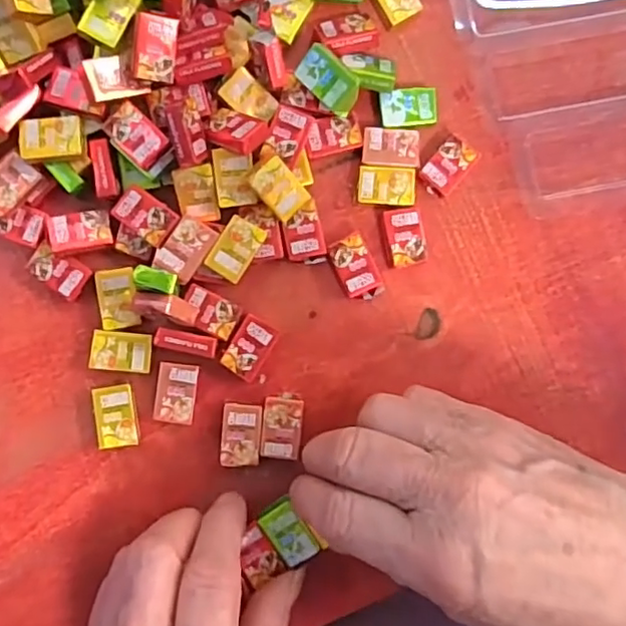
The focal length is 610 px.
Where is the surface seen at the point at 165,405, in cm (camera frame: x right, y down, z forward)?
(-6.4, 3.8, 26.0)

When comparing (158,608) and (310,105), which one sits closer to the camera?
(158,608)

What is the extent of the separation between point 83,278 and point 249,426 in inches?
3.74

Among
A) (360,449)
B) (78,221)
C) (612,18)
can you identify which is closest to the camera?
(360,449)

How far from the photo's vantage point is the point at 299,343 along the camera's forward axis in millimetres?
273

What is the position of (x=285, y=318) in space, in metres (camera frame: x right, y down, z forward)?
(-0.013, 0.001, 0.272)

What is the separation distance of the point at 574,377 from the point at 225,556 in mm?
171

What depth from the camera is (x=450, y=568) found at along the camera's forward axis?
0.651 ft

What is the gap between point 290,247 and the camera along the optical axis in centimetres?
26.4

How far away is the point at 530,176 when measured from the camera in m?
0.280

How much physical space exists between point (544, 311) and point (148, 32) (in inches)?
8.17

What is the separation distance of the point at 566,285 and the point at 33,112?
0.799 ft

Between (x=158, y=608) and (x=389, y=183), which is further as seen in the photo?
(x=389, y=183)

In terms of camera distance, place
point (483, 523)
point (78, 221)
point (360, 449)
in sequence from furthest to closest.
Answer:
point (78, 221), point (360, 449), point (483, 523)

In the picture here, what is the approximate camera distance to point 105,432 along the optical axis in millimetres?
257

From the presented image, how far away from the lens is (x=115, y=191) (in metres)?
0.249

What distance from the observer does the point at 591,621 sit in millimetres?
205

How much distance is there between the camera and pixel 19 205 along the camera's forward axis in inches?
9.80

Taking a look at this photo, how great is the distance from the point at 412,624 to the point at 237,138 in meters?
0.234

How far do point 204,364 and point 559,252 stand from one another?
0.550 feet

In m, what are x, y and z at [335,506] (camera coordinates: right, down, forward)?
(0.007, 0.067, 0.221)

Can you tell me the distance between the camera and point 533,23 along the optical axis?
0.279m

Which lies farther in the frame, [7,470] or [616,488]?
[7,470]
